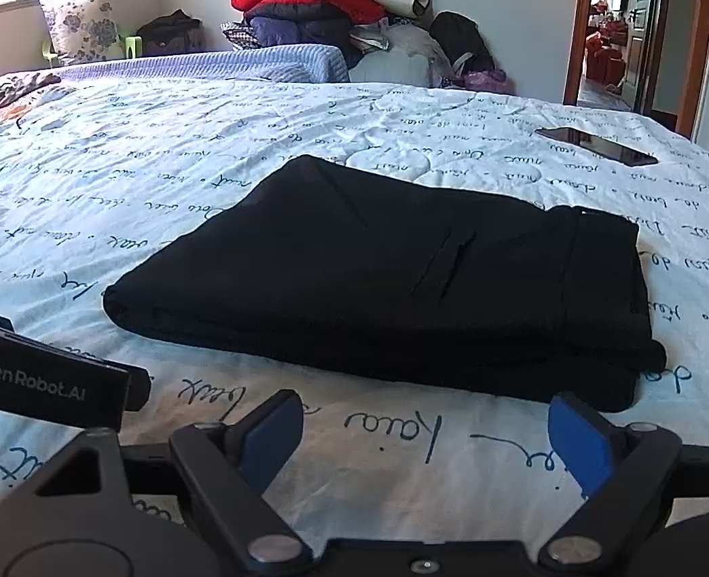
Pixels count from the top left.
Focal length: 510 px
Q1. please estimate depth for the surface at x=611, y=459
Tell me briefly.
A1. 0.09 metres from the camera.

Q2. Are the camera and the surface at x=667, y=77 separated by more than 2 metres?
A2. Yes

Q3. Distance of the flowered pillow at x=81, y=23 from the lens? Tell me briefly.
A3. Roughly 2.10 metres.

